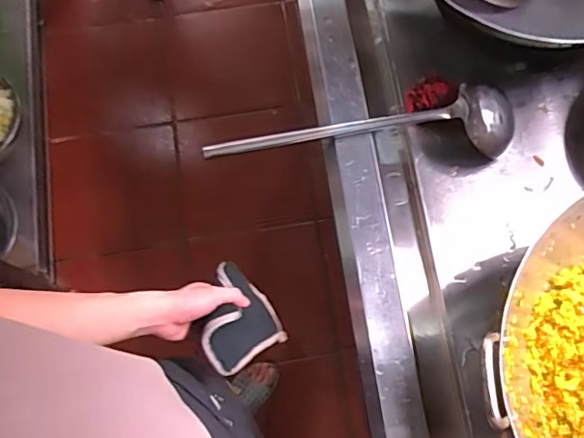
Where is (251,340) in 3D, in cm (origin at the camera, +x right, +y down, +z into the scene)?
(-5.5, 17.6, 76.6)

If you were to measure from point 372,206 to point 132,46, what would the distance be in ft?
4.713

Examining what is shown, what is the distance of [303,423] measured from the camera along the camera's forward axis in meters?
1.621

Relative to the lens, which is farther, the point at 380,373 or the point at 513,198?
the point at 513,198

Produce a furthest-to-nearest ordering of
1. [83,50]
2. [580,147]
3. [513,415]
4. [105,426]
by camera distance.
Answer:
[83,50], [580,147], [513,415], [105,426]

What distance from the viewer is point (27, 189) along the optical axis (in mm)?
1607

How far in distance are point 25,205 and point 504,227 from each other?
131.8cm

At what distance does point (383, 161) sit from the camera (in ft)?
2.967

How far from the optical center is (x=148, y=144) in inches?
71.14

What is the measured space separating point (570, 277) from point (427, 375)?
16.67 inches

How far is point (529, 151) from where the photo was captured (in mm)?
870

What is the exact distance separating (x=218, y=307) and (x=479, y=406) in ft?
1.341

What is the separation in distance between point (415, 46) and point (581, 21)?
0.934 feet

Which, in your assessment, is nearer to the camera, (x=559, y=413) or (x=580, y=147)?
(x=559, y=413)

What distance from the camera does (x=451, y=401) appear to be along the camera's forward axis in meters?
1.009

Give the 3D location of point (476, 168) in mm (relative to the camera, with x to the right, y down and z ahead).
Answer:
(309, -82, 879)

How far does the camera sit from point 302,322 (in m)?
1.657

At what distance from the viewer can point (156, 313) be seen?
26.92 inches

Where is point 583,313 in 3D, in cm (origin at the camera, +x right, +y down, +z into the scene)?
(39.2, 12.7, 67.7)

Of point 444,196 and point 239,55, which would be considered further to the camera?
point 239,55

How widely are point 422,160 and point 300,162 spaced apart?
2.860ft

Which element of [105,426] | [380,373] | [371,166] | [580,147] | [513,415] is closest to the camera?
[105,426]

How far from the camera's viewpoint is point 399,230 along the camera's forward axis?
0.911 meters
